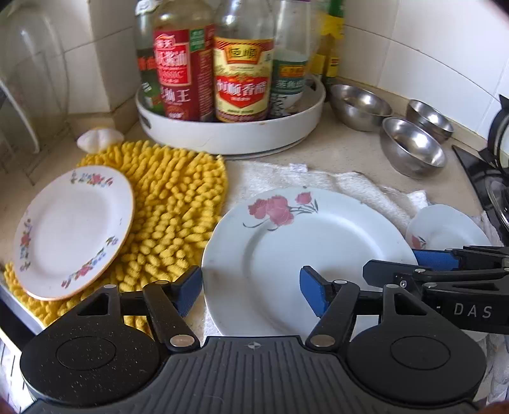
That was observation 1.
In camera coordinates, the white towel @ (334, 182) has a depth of 0.277m.
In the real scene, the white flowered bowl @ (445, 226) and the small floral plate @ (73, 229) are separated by 0.434m, point to point.
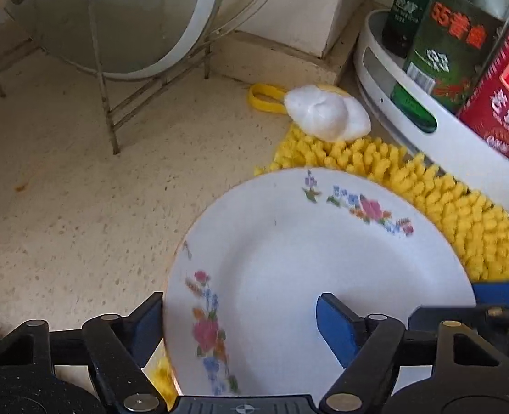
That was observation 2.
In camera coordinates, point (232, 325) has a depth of 0.145m.
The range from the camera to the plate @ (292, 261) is 0.178m.
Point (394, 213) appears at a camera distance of 0.201m.
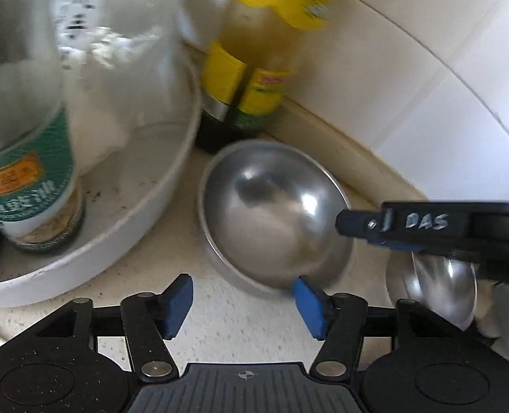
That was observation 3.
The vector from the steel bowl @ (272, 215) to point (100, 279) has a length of 0.134m.
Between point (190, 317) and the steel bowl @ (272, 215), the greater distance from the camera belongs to the steel bowl @ (272, 215).
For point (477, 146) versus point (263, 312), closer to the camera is point (263, 312).
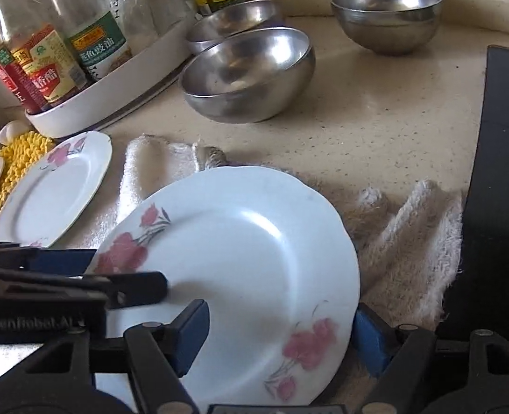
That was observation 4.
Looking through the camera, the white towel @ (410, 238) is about 0.171m away.
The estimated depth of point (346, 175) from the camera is 0.228m.
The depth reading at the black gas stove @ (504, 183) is 0.176m.
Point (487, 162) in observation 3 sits 0.254m from the camera.
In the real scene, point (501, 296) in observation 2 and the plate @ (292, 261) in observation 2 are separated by 0.130m, point to point.
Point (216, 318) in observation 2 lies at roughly 0.143m from the camera.
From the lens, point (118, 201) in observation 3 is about 0.190m away.
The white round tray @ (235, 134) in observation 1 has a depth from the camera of 0.256m.
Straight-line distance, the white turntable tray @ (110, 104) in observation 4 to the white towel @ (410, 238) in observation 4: 0.350m.
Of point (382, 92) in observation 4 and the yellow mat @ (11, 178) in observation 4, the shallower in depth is point (382, 92) in observation 4.
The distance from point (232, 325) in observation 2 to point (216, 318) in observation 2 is 0.008m.
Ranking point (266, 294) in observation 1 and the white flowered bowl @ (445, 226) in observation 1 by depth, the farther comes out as the white flowered bowl @ (445, 226) in observation 1.
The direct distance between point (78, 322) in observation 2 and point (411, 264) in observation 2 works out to 0.189m.
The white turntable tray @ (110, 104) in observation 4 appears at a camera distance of 0.375m.
